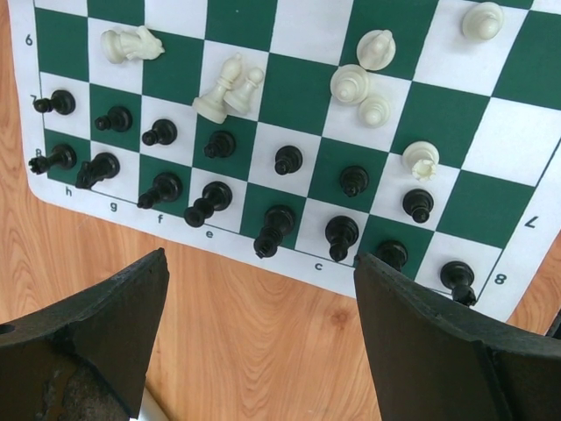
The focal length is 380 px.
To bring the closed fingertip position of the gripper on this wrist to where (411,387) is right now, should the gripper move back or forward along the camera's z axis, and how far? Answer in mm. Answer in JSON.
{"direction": "back", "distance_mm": 54}

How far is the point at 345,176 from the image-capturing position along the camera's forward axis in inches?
8.19

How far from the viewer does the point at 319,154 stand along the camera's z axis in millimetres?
214

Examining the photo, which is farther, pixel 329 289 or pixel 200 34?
pixel 329 289

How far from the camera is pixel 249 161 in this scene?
0.23 meters

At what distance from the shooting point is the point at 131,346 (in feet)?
0.34

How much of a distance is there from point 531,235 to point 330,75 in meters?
0.14

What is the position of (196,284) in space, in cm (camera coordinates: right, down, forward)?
(-6.1, 5.4, 27.3)

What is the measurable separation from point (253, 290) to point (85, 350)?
18.8cm

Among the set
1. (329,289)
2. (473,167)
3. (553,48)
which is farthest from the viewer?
(329,289)

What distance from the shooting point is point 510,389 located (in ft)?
0.19

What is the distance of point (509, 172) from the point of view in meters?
0.20

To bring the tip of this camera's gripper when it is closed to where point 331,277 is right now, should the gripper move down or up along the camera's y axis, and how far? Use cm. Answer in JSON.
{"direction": "down", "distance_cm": 2.4}

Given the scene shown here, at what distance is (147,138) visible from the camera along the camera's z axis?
0.21 m

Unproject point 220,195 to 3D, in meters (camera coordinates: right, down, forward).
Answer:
(-0.037, -0.009, 0.230)

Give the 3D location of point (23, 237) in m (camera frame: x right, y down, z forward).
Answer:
(-0.210, 0.022, 0.298)

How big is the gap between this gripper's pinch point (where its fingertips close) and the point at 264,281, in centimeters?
11.2

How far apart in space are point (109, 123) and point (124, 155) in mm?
32

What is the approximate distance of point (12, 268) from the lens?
0.32m

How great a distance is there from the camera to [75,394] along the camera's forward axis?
2.87 inches

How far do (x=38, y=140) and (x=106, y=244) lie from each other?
86mm

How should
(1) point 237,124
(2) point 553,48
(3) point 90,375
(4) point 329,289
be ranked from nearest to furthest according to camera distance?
(3) point 90,375 < (2) point 553,48 < (1) point 237,124 < (4) point 329,289

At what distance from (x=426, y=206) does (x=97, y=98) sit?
0.20 m

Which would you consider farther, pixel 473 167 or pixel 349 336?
pixel 349 336

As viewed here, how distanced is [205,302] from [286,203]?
104 millimetres

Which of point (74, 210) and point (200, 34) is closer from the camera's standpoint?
point (200, 34)

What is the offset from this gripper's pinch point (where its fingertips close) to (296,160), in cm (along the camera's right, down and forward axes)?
(1.7, -4.7, 6.4)
